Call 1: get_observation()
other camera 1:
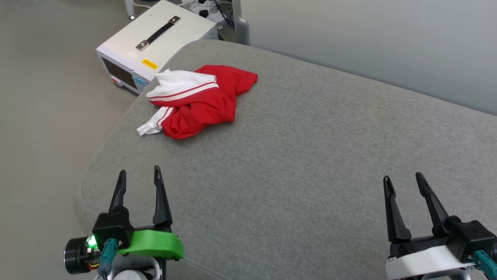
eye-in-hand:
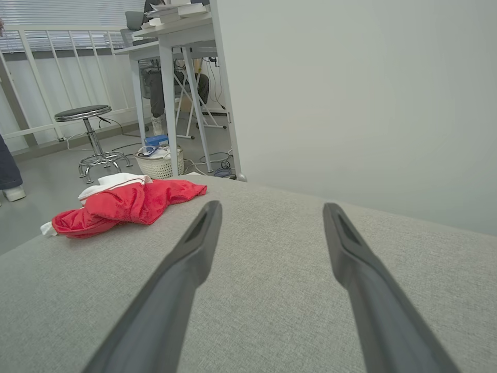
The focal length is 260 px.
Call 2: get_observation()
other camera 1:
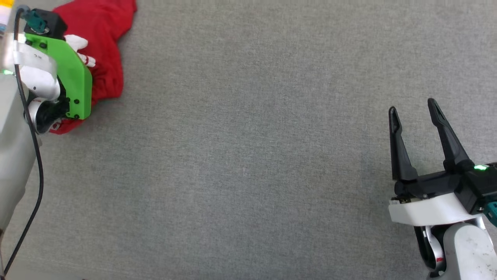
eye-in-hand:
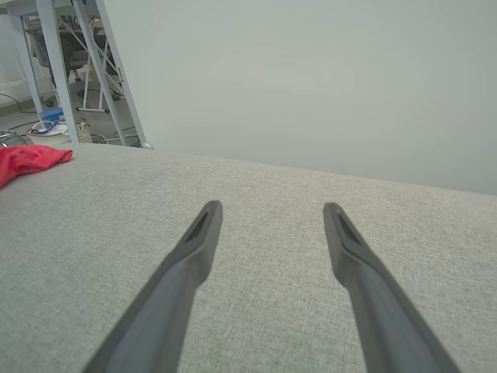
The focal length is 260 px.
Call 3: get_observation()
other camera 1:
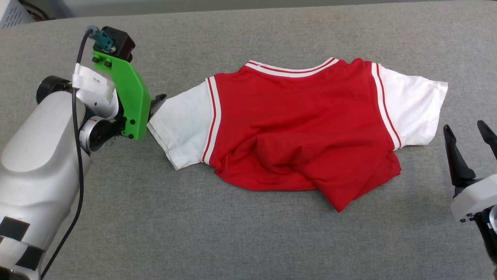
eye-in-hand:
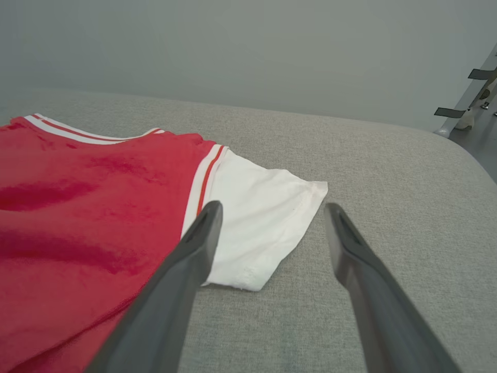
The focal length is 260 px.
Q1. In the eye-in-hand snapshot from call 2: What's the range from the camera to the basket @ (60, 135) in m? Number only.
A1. 1.300

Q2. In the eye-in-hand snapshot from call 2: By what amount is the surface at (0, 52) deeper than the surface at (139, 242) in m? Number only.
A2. 2.095

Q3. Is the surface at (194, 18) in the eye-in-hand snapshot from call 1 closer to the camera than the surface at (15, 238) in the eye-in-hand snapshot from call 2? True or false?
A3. False.

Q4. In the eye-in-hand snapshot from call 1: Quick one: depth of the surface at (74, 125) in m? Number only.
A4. 2.750

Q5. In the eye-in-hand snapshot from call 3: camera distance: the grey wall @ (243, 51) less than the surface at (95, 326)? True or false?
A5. False.

